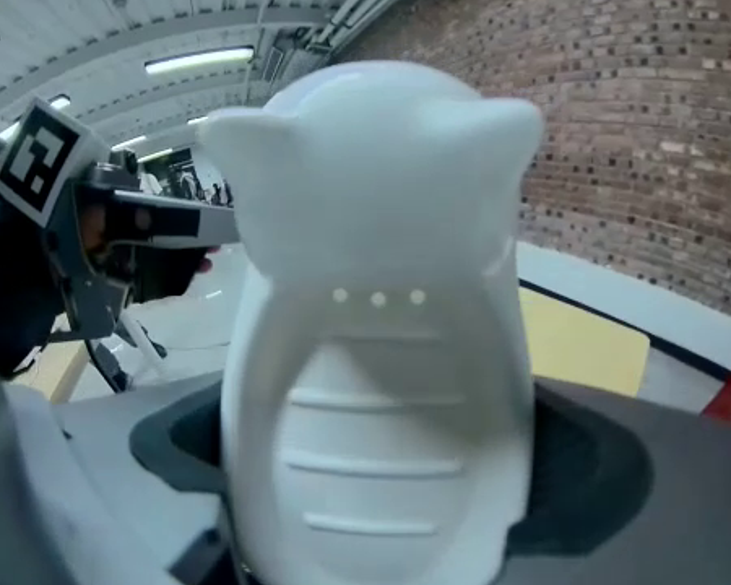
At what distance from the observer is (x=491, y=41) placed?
91.9cm

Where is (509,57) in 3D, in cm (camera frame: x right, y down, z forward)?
(85.9, -137.2, 90.7)

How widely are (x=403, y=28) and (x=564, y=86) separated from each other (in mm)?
1515

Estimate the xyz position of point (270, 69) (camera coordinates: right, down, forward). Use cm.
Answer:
(-138.7, -300.1, 242.2)

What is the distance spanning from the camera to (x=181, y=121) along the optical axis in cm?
342.2

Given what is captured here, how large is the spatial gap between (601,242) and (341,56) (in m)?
3.38

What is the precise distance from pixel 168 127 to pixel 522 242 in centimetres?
608.9

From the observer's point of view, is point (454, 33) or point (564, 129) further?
point (454, 33)

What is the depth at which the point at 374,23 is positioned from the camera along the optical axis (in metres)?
1.54

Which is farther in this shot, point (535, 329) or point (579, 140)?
point (579, 140)

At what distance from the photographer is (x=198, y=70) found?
2118mm

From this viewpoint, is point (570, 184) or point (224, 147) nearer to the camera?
point (224, 147)

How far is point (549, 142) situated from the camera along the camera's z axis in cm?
101.4

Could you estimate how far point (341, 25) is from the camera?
1503 mm

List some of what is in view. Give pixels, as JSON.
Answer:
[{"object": "ribbed white soap dish", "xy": [377, 337]}]

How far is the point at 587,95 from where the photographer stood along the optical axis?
70.1 cm

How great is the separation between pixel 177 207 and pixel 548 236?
5.791 ft

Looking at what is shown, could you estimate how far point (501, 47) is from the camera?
0.90m
